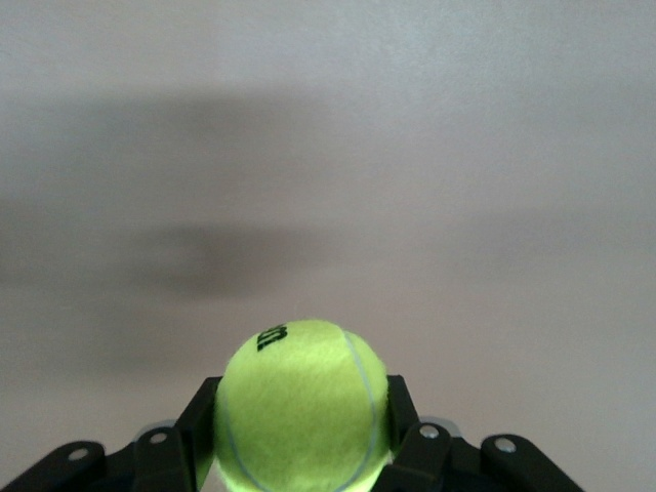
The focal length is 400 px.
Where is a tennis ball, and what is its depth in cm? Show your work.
Location: (301, 405)
Edge pixels: (215, 405), (386, 405)
Apparent size = 386 - 215 = 171 px
Real size ≈ 5.7 cm
Distance = focal length × real size / apparent size = 400 × 5.7 / 171 = 13.3 cm
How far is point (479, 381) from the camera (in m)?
0.410
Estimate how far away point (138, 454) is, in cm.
10.4
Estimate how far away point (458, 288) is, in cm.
36.4
